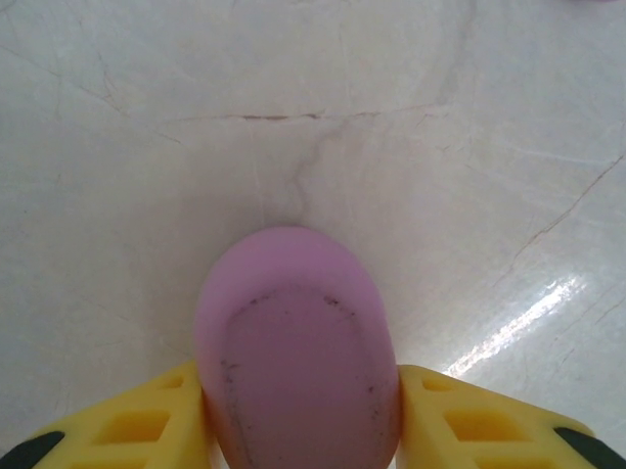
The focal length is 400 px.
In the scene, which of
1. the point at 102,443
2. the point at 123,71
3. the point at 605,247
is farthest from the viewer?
the point at 605,247

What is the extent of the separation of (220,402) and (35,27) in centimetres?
8.6

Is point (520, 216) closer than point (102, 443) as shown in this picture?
No

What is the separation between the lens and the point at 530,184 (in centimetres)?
10.4

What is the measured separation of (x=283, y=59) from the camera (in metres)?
0.091

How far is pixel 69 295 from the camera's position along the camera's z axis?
0.092m

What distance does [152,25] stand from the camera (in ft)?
0.284

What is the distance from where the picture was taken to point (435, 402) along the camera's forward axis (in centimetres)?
7.1

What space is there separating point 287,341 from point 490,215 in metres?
0.064

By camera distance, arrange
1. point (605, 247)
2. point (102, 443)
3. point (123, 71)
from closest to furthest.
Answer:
1. point (102, 443)
2. point (123, 71)
3. point (605, 247)

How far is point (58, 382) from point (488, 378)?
11.1 centimetres

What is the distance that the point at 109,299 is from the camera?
0.093 meters

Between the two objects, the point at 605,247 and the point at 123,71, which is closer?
the point at 123,71

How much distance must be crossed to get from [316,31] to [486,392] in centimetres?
8.4

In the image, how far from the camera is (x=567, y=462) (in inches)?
2.12

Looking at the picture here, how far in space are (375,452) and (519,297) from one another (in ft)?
0.194

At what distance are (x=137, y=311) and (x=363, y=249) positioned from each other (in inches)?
2.23

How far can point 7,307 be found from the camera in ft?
0.296

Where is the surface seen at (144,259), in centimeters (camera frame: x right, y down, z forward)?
(-3.9, 0.6, 9.3)

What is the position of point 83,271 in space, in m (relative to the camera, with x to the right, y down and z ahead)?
(-0.053, 0.009, 0.092)

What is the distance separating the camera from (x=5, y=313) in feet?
0.296

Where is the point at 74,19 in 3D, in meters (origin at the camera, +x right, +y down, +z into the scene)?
(-0.051, -0.046, 0.084)

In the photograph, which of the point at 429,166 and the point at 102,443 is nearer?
the point at 102,443
